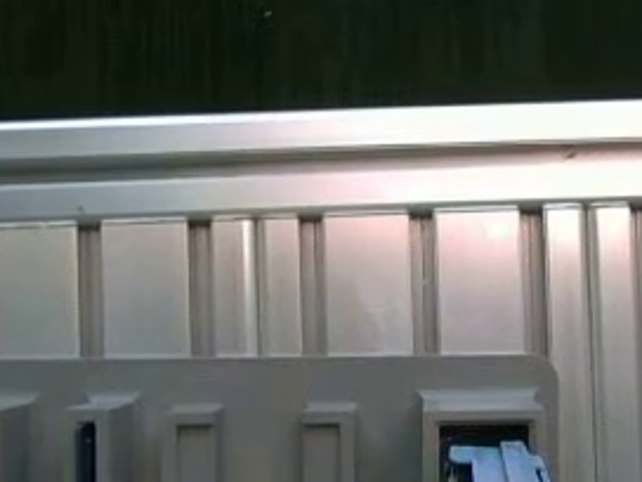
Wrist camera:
What's the camera depth reading for pixel (x=437, y=244)? 33.4 cm
Estimate depth: the holder plate at (x=260, y=402). 32.8 cm
Tell me the distance from the viewpoint to pixel (x=107, y=168). 35.0 cm
I'm trying to tell which is farther from the camera, pixel (x=145, y=135) or pixel (x=159, y=3). pixel (x=159, y=3)
So how far away from us is pixel (x=109, y=433) in this picture? 31.4 cm
Quick one: depth of pixel (x=541, y=426)? 30.2 cm
Let me know the depth of pixel (x=159, y=197). 34.6 cm
Checking: how far is the holder plate at (x=260, y=402) from pixel (x=145, y=135)? 10.4 cm
